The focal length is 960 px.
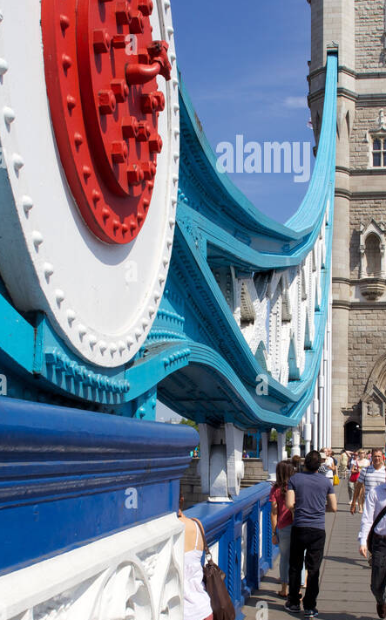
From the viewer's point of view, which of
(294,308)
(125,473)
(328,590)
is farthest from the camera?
(294,308)

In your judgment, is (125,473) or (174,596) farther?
(174,596)

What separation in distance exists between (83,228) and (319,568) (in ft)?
19.4

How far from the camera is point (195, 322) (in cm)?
484

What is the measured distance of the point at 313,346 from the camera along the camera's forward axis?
1444cm

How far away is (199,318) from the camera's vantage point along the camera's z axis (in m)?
4.86

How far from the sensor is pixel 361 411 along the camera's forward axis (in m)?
32.2

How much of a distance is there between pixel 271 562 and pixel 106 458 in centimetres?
872

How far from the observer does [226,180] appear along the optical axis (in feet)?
17.4

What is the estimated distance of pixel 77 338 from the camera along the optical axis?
2.10 metres

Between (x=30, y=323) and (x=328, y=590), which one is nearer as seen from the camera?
(x=30, y=323)

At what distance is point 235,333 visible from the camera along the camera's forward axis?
5.30 m

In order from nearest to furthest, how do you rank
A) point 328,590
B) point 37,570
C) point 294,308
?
point 37,570, point 328,590, point 294,308

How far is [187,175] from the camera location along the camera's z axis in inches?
194

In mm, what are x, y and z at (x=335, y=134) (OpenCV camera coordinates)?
(4183, -5154, 27768)

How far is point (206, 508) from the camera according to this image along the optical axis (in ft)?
20.1

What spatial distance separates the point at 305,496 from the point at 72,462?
600 centimetres

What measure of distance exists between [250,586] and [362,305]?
82.9 feet

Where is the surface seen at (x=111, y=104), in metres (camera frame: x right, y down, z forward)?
(-0.19, -0.47, 2.18)

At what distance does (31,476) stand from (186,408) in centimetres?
509

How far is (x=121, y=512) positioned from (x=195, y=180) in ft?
9.97

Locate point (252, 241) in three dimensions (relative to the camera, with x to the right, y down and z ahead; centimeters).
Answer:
(47, -54, 760)
